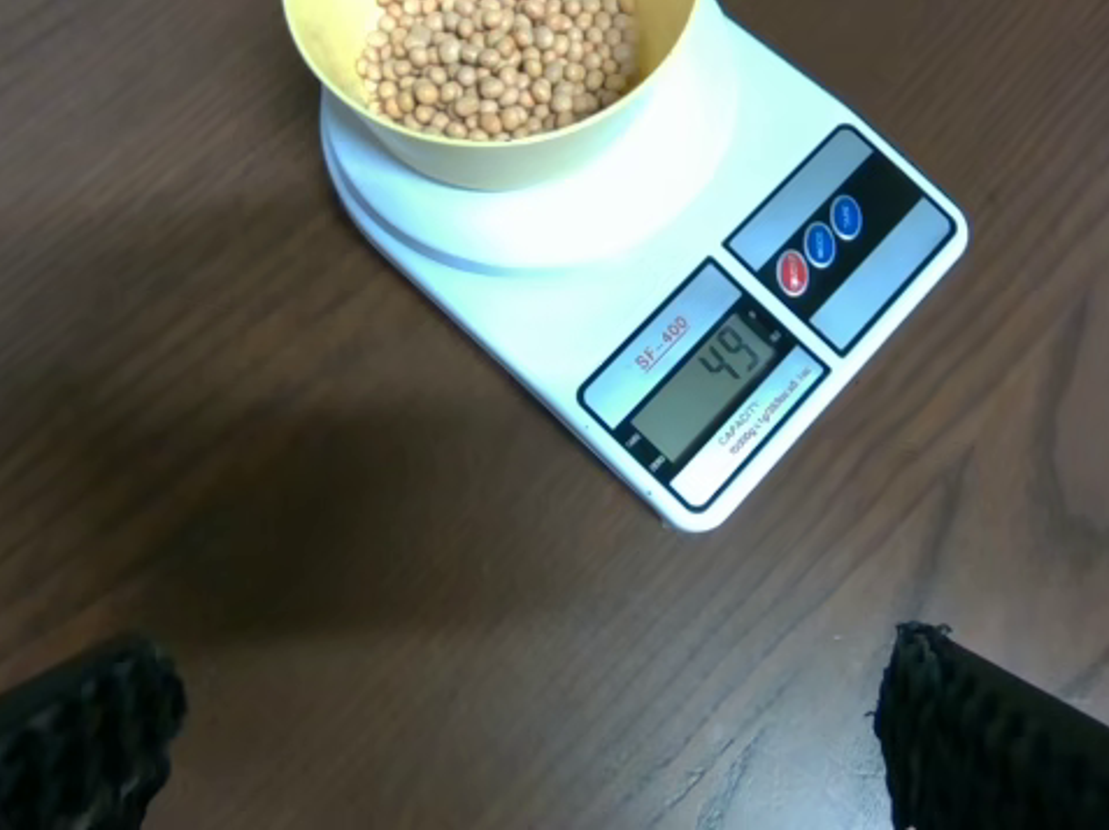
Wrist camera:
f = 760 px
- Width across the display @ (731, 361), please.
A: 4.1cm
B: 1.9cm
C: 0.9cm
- B
